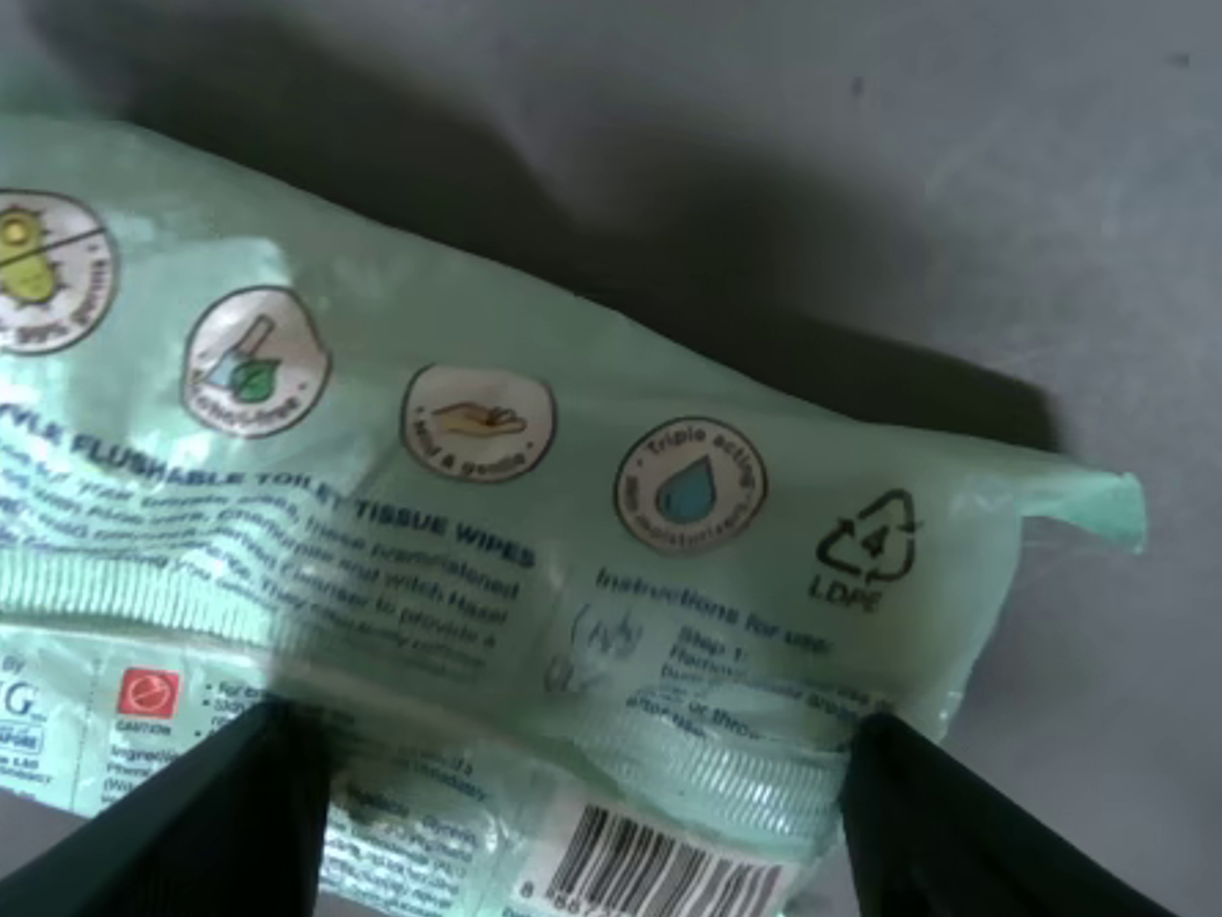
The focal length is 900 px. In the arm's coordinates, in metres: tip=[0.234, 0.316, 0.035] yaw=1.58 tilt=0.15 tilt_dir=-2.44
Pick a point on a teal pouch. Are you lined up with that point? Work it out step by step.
Teal pouch: at (199, 451)
Where the gripper would land: (569, 757)
Offset right in the picture: about -0.035 m
Offset up in the picture: about 0.034 m
Picture right, in the arm's axes = (cos(yaw), sin(yaw)) = (cos(1.58), sin(1.58)) = (-0.009, 1.000)
Picture up, in the arm's axes = (-sin(yaw), cos(yaw)) = (-1.000, -0.009)
Move = offset right * picture right + offset up * picture up = -0.035 * (-0.009, 1.000) + 0.034 * (-1.000, -0.009) = (-0.034, -0.035) m
New position = tip + move = (0.234, 0.316) + (-0.034, -0.035) = (0.200, 0.281) m
Length of the move = sqrt((-0.034)^2 + (-0.035)^2) = 0.049 m
Lined up (within 0.02 m)? 0.049 >= 0.02, so no
